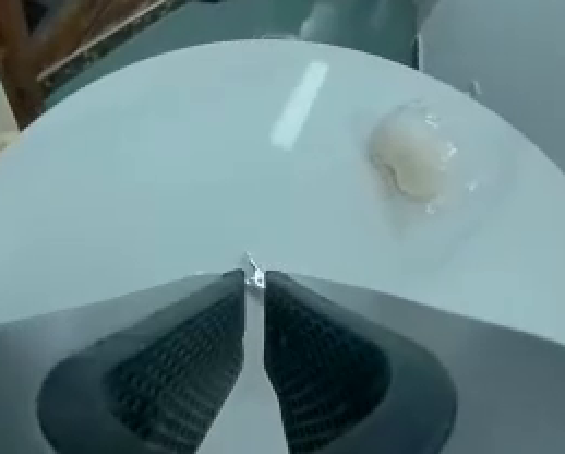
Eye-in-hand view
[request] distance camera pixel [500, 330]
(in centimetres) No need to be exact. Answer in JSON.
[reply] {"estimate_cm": 19}
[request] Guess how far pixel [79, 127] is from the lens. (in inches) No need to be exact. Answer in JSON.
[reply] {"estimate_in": 7}
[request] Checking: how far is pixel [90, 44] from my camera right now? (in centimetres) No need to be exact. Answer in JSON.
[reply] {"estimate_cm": 98}
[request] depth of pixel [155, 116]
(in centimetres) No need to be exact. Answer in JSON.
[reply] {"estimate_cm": 19}
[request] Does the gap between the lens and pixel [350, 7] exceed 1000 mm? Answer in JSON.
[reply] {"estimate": true}
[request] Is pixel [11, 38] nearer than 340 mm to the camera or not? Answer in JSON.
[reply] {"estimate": false}
